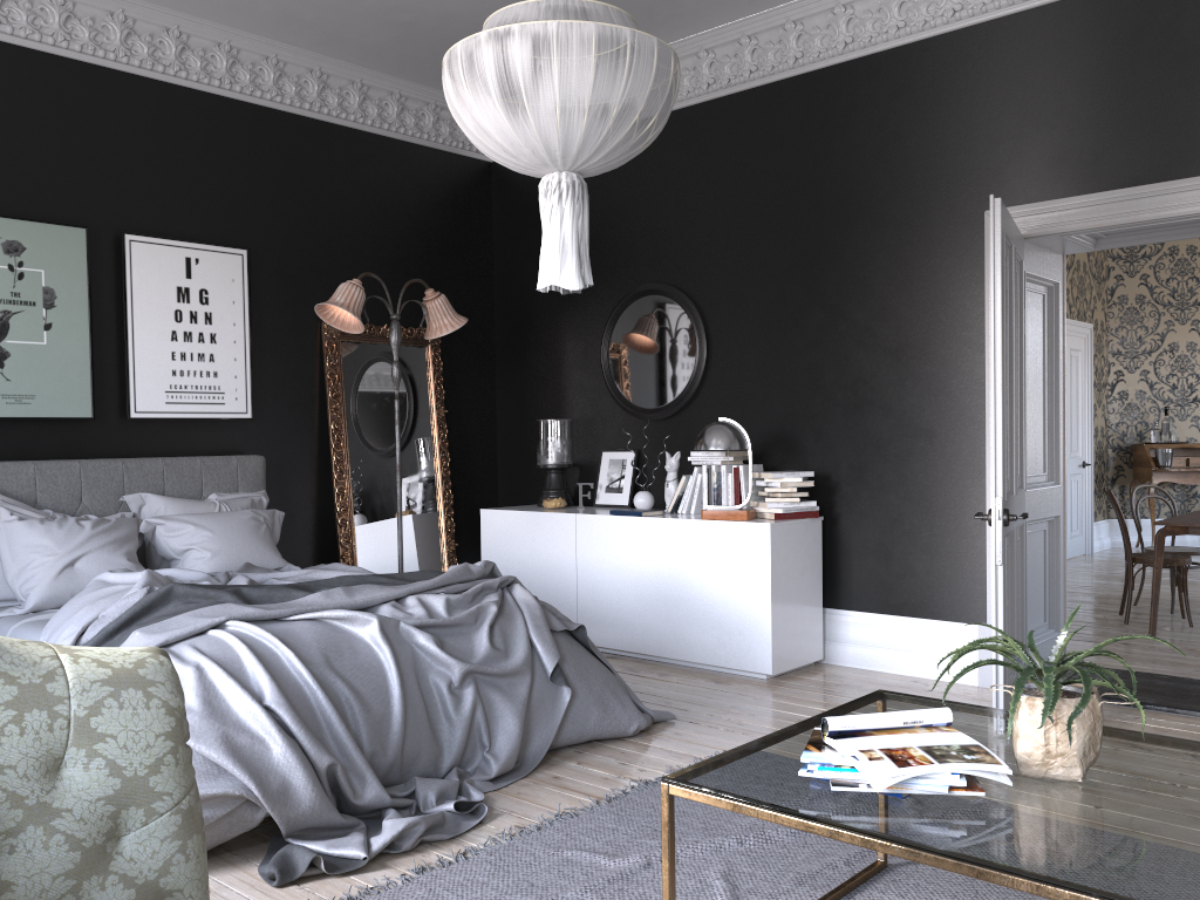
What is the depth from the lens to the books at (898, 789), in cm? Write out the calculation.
Edge pixels: (829, 784), (982, 787)
True size parallel to the image plane ≈ 34.6 cm
Size in the image = √((982 − 829)² + (787 − 784)²) = 153 px
Focal length ≈ 1040 px
Depth = focal length × true size / size in the image = 1040 × 34.6 / 153 = 235.2 cm
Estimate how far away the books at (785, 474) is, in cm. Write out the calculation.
Edge pixels: (756, 476), (814, 474)
True size parallel to the image plane ≈ 34.2 cm
Size in the image = √((814 − 756)² + (476 − 474)²) = 58 px
Depth = focal length × true size / size in the image = 1040 × 34.2 / 58 = 613.2 cm
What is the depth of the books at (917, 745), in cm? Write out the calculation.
Edge pixels: (823, 718), (1011, 772)
True size parallel to the image plane ≈ 44.2 cm
Size in the image = √((1011 − 823)² + (772 − 718)²) = 196 px
Depth = focal length × true size / size in the image = 1040 × 44.2 / 196 = 234.5 cm
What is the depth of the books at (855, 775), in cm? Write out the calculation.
Edge pixels: (798, 770), (963, 778)
True size parallel to the image plane ≈ 37.8 cm
Size in the image = √((963 − 798)² + (778 − 770)²) = 165 px
Depth = focal length × true size / size in the image = 1040 × 37.8 / 165 = 238.3 cm
